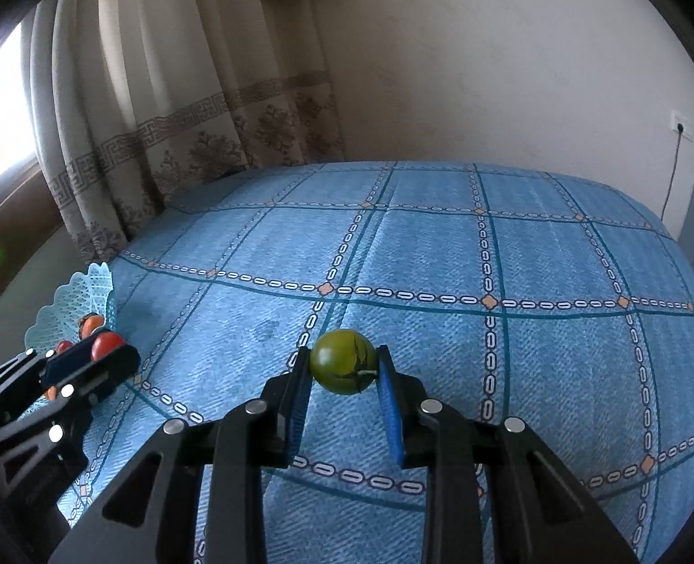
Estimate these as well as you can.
Point (184, 122) vs point (130, 263): is the first one nearer the camera? Answer: no
the green tomato further than 20 cm from cam
Write None for anything that's not in the picture. Answer: no
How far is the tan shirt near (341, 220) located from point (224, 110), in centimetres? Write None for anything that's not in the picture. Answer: None
How far from the camera would you say point (392, 214) is, in centimetres? Answer: 28.2
